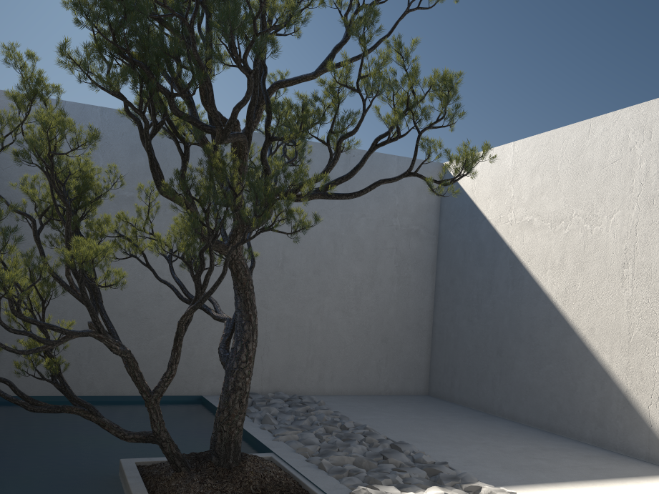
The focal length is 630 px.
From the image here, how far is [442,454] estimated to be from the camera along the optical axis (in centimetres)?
446

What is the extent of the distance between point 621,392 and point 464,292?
2.27 metres

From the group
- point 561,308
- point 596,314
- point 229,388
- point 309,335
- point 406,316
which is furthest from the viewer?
point 406,316

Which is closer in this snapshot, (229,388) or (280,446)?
(229,388)

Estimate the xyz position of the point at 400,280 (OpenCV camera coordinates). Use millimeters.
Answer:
(818, 390, 7315)

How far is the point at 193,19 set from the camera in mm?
2475

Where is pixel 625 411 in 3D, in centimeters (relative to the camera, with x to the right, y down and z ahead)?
(231, 128, 488)

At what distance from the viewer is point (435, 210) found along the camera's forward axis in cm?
755

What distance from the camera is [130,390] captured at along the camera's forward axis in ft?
19.9

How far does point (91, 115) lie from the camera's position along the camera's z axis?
6073 millimetres

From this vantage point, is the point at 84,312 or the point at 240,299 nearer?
the point at 240,299

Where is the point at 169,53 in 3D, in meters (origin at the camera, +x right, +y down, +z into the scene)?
(-0.65, -0.78, 2.62)

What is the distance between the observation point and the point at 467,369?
6.75 metres

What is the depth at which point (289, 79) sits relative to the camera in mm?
3324

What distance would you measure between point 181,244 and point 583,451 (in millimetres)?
3625

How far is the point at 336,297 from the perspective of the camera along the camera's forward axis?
6.98m

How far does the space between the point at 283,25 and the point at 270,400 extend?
403 cm

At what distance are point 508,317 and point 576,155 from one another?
165cm

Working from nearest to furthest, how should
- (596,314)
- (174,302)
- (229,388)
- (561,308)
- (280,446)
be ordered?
(229,388) → (280,446) → (596,314) → (561,308) → (174,302)

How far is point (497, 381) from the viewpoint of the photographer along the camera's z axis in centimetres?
629

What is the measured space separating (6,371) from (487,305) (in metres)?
4.70

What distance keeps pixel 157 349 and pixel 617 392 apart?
4172mm

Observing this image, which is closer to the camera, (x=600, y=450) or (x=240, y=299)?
(x=240, y=299)
